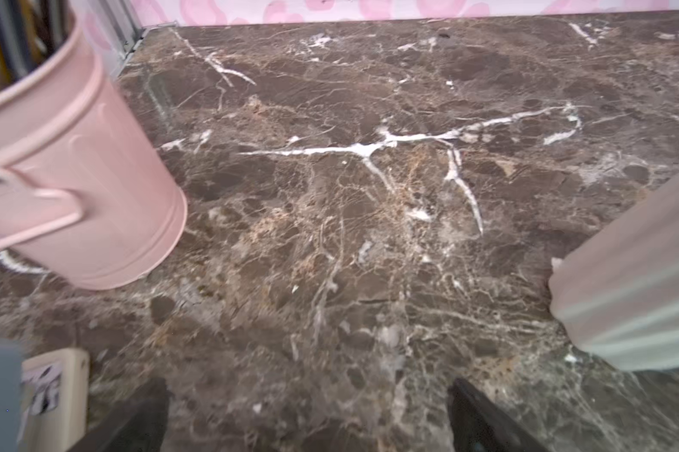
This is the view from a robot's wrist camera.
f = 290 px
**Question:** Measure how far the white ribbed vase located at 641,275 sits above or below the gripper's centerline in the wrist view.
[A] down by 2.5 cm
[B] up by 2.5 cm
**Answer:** B

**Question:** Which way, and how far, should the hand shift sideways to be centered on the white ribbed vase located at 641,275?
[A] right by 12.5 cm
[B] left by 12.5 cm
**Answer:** A

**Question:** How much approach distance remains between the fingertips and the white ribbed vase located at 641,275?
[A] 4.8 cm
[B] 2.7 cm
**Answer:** B

